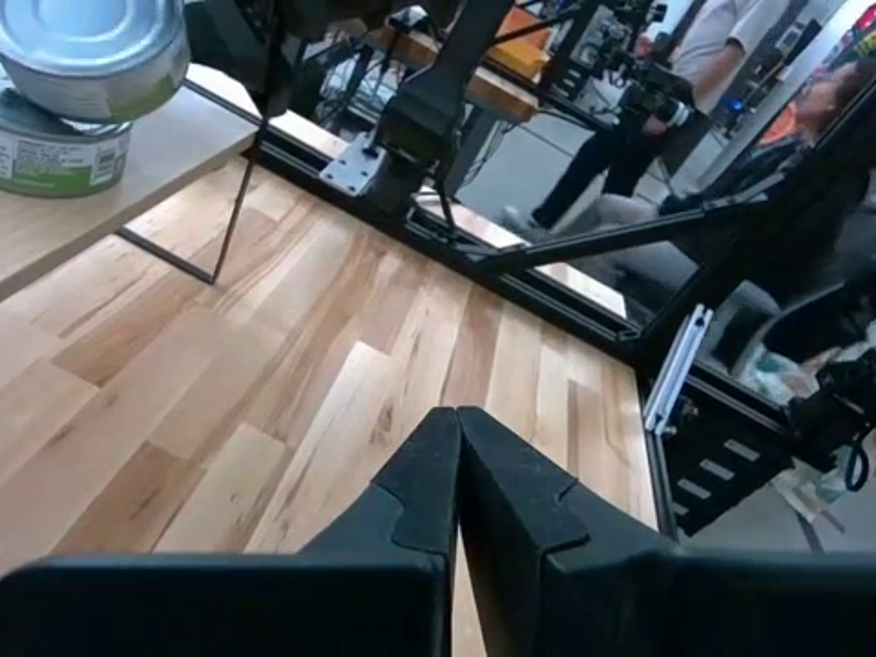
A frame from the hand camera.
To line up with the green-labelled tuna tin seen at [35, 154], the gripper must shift left.
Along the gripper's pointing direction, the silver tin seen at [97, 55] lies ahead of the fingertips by 181mm.
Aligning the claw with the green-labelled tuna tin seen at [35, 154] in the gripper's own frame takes 177mm left and 41mm up.
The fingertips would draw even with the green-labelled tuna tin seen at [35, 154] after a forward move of 176mm.
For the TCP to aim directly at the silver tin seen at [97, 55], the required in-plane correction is 144mm left and 82mm up.
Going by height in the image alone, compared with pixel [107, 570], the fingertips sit higher.
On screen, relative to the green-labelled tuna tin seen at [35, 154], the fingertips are lower.
